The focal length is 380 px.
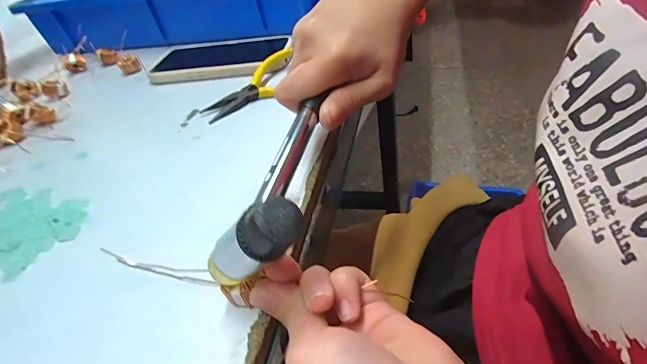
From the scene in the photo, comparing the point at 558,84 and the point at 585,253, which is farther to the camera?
the point at 558,84

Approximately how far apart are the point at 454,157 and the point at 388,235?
110.4 centimetres

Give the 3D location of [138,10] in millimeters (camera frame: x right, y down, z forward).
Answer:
(-239, -223, 505)

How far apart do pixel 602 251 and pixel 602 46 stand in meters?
0.102

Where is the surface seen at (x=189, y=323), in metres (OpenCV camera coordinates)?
(-0.068, 0.072, 0.197)

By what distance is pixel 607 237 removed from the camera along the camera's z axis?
13.0cm

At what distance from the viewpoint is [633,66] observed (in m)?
0.157

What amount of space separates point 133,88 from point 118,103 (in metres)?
0.041

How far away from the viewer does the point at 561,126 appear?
18.0 cm

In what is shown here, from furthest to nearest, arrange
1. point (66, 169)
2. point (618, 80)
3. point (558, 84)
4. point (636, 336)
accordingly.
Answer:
point (66, 169) → point (558, 84) → point (618, 80) → point (636, 336)

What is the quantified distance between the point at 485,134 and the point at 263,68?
129.8cm

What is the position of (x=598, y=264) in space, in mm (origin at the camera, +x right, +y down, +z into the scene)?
(100, 30, 130)

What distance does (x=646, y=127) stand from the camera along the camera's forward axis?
5.81 inches

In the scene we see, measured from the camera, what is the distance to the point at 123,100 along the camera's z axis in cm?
43.5

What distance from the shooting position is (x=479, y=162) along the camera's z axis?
137.0cm

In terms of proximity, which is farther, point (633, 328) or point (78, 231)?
point (78, 231)

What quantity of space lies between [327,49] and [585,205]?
0.511ft

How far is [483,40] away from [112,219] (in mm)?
2063

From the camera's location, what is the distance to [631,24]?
0.161m

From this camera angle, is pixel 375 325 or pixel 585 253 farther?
pixel 375 325

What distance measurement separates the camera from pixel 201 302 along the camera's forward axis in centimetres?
20.5

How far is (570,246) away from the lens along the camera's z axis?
0.480ft

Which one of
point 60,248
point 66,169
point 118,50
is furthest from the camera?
point 118,50
